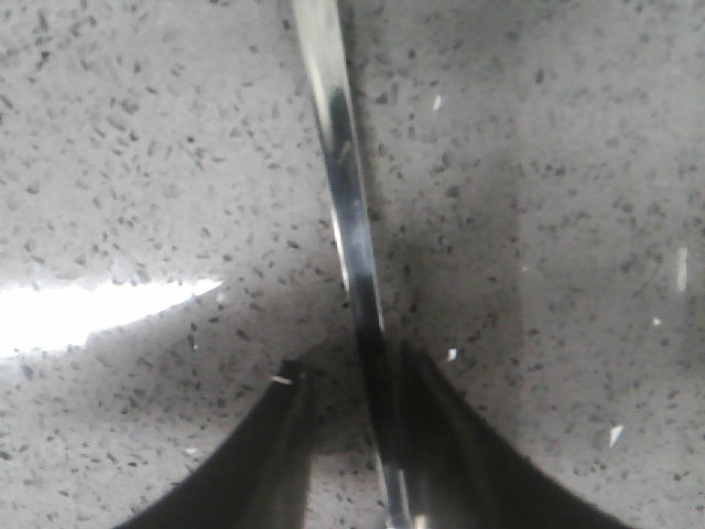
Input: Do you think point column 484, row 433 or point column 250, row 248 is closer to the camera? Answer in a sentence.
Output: The closer one is point column 484, row 433.
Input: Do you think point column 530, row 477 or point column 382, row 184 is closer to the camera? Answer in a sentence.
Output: The closer one is point column 530, row 477.
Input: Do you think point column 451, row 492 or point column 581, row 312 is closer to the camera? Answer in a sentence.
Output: The closer one is point column 451, row 492.
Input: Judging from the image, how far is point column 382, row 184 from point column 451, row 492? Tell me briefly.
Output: Around 6.7 centimeters, point to point.
